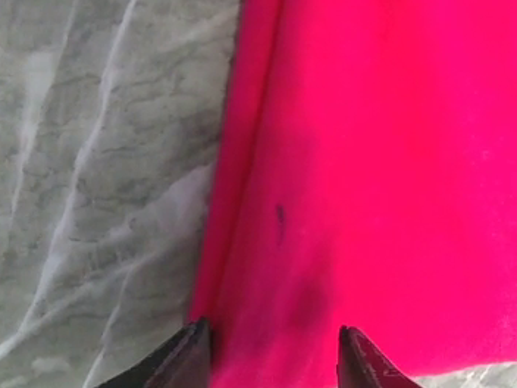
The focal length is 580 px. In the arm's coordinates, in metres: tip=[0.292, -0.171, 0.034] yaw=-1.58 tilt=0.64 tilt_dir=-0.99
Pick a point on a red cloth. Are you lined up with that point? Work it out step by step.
Red cloth: at (479, 106)
Going straight down, the gripper lands at: (254, 316)
Gap right in the picture ≈ 0.075 m
Gap up in the picture ≈ 0.047 m
Picture right, in the arm's axes = (cos(yaw), sin(yaw)) = (cos(-1.58), sin(-1.58)) = (-0.009, -1.000)
Picture up, in the arm's axes = (-sin(yaw), cos(yaw)) = (1.000, -0.009)
Move = gap right × picture right + gap up × picture up = 0.075 × (-0.009, -1.000) + 0.047 × (1.000, -0.009) = (0.046, -0.075) m
Goal = tip + move = (0.292, -0.171) + (0.046, -0.075) = (0.338, -0.246) m
Distance to move = √(0.046² + (-0.075)²) = 0.088 m
Lined up (within 0.02 m)? 0.088 ≥ 0.02, so no
